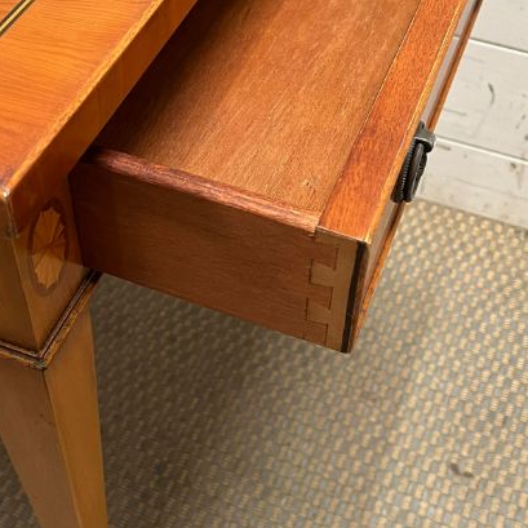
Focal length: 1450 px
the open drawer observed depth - 107.4 cm
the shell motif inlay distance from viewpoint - 89.6 cm
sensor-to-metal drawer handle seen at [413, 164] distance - 93.9 cm
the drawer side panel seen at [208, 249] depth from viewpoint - 90.9 cm
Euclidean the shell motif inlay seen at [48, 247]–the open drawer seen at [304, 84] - 26.8 cm
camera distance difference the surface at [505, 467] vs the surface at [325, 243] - 54.4 cm
